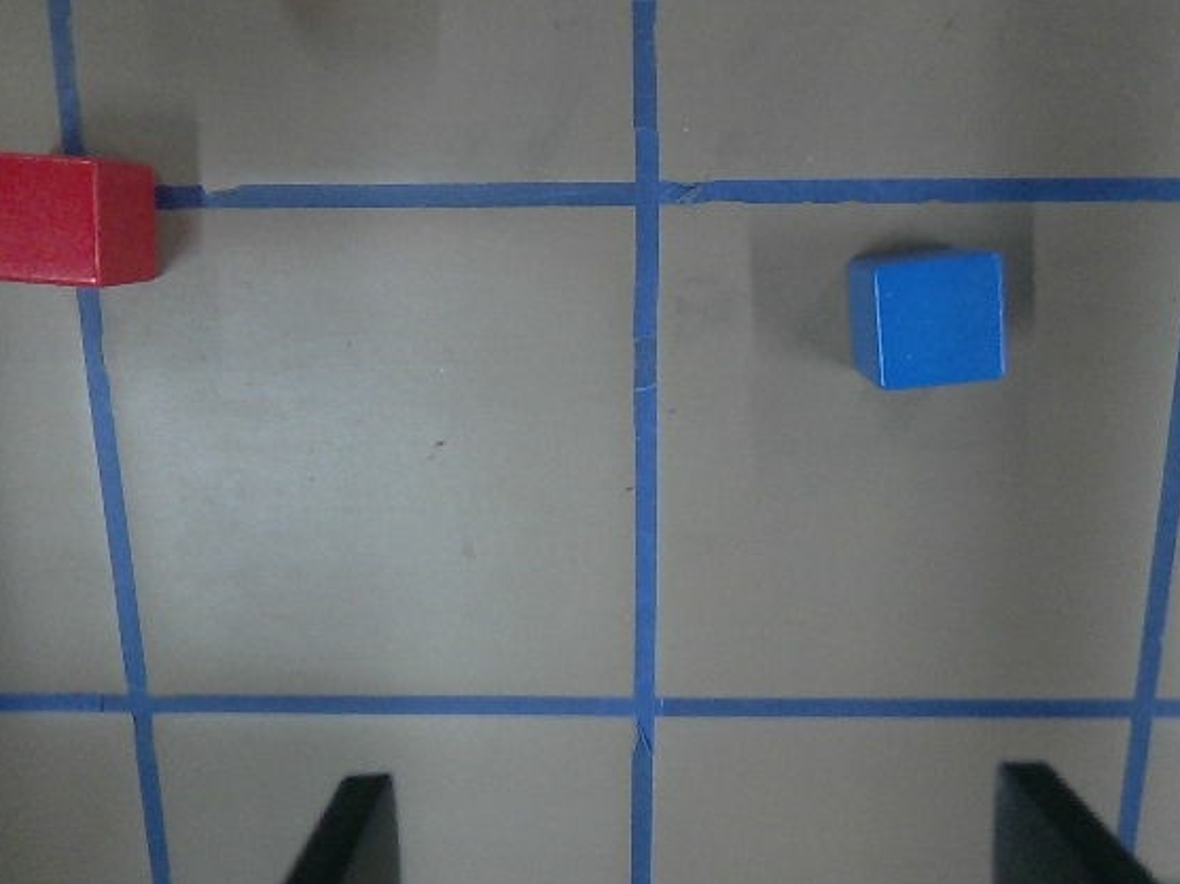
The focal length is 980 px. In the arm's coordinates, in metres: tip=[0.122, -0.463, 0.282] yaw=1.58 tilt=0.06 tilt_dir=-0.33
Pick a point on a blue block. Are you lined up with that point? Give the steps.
Blue block: at (924, 310)
Going straight down, the gripper lands at: (660, 467)
Offset right in the image ≈ 0.101 m
Offset up in the image ≈ 0.070 m
Image right, in the arm's axes = (cos(yaw), sin(yaw)) = (cos(1.58), sin(1.58)) = (-0.009, 1.000)
Image up, in the arm's axes = (-sin(yaw), cos(yaw)) = (-1.000, -0.009)
Move = offset right × image right + offset up × image up = 0.101 × (-0.009, 1.000) + 0.070 × (-1.000, -0.009) = (-0.071, 0.100) m
Goal = tip + move = (0.122, -0.463) + (-0.071, 0.100) = (0.051, -0.363) m
Distance to move = √((-0.071)² + 0.100²) = 0.123 m
Lined up (within 0.02 m)? 0.123 ≥ 0.02, so no
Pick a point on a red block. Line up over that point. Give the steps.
Red block: at (58, 219)
Going straight down, the gripper lands at: (660, 467)
Offset right in the image ≈ -0.229 m
Offset up in the image ≈ 0.112 m
Image right, in the arm's axes = (cos(yaw), sin(yaw)) = (cos(1.58), sin(1.58)) = (-0.009, 1.000)
Image up, in the arm's axes = (-sin(yaw), cos(yaw)) = (-1.000, -0.009)
Move = offset right × image right + offset up × image up = -0.229 × (-0.009, 1.000) + 0.112 × (-1.000, -0.009) = (-0.110, -0.230) m
Goal = tip + move = (0.122, -0.463) + (-0.110, -0.230) = (0.012, -0.693) m
Distance to move = √((-0.110)² + (-0.230)²) = 0.255 m
Lined up to begin with (within 0.02 m)? 0.255 ≥ 0.02, so no
